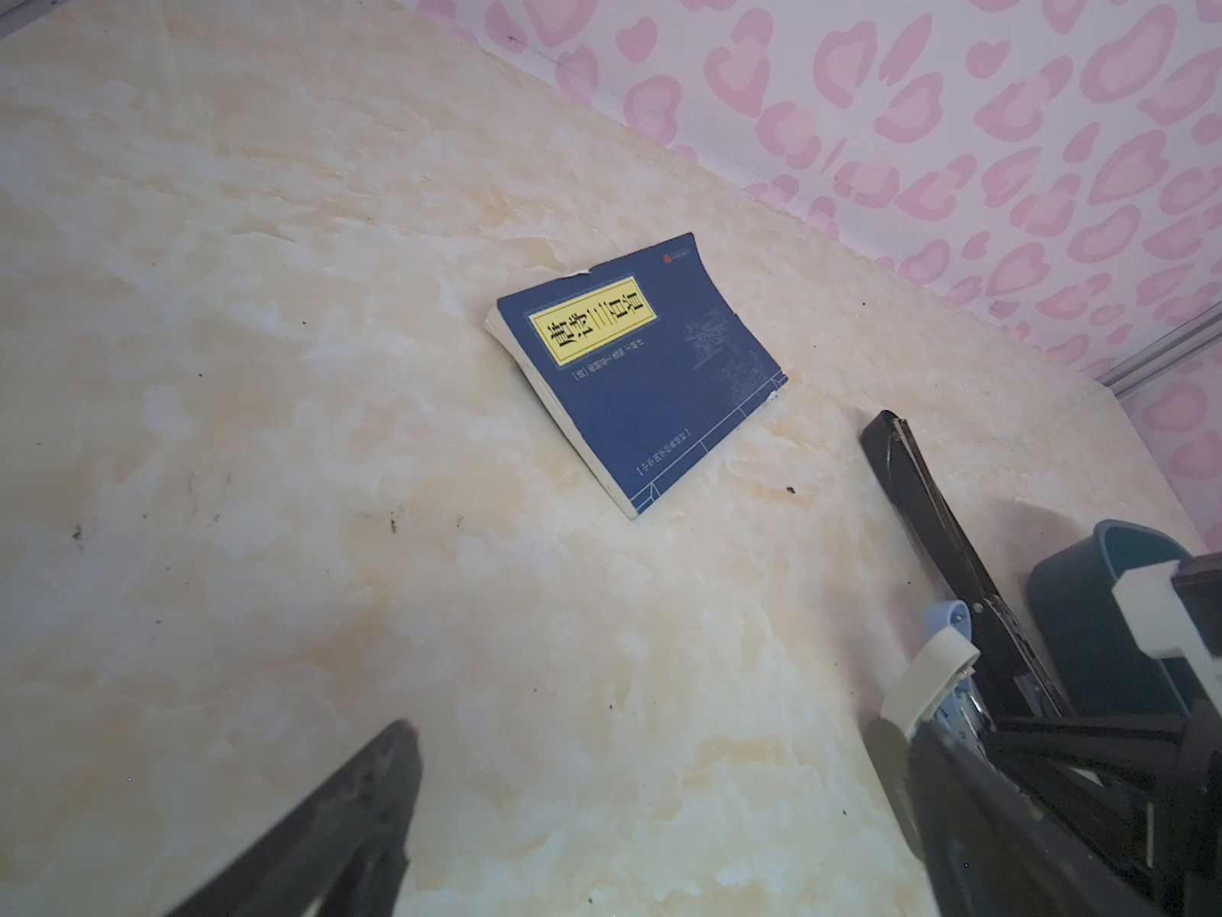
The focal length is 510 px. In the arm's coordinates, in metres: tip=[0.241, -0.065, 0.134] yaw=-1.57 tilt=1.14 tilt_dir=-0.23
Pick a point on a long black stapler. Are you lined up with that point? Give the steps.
Long black stapler: pixel (929, 509)
Where the gripper would land if lowered vertically: (498, 806)
Gap right in the image ≈ 0.268 m
Gap up in the image ≈ 0.168 m
Image right, in the arm's axes = (cos(yaw), sin(yaw)) = (cos(-1.57), sin(-1.57)) = (0.001, -1.000)
Image up, in the arm's axes = (-sin(yaw), cos(yaw)) = (1.000, 0.001)
Move = gap right × image right + gap up × image up = 0.268 × (0.001, -1.000) + 0.168 × (1.000, 0.001) = (0.168, -0.268) m
Goal = tip + move = (0.241, -0.065) + (0.168, -0.268) = (0.409, -0.333) m
Length of the move = √(0.168² + (-0.268)²) = 0.316 m
Lined up (within 0.02 m)? 0.316 ≥ 0.02, so no
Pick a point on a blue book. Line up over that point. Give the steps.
Blue book: pixel (635, 365)
Where the gripper would land if lowered vertically: (498, 806)
Gap right in the image ≈ 0.042 m
Gap up in the image ≈ 0.211 m
Image right, in the arm's axes = (cos(yaw), sin(yaw)) = (cos(-1.57), sin(-1.57)) = (0.001, -1.000)
Image up, in the arm's axes = (-sin(yaw), cos(yaw)) = (1.000, 0.001)
Move = gap right × image right + gap up × image up = 0.042 × (0.001, -1.000) + 0.211 × (1.000, 0.001) = (0.211, -0.042) m
Goal = tip + move = (0.241, -0.065) + (0.211, -0.042) = (0.452, -0.107) m
Length of the move = √(0.211² + (-0.042)²) = 0.215 m
Already lined up (within 0.02 m)? 0.215 ≥ 0.02, so no
